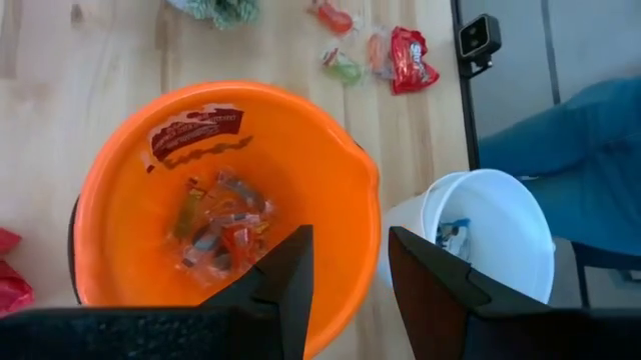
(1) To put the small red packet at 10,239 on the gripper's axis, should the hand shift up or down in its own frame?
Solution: down
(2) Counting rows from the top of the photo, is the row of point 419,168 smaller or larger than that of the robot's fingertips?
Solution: smaller
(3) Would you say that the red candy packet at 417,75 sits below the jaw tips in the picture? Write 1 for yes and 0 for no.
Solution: 0
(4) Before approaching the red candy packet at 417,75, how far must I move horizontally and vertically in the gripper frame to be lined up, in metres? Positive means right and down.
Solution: [0.106, -0.044]
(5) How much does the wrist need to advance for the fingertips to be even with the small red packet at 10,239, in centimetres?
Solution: 10.6
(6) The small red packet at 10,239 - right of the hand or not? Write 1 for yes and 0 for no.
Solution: 0
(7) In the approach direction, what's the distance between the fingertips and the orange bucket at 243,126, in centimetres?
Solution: 13.3
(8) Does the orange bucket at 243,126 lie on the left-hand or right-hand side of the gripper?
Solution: left
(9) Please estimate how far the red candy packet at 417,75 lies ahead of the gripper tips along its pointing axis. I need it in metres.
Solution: 0.332
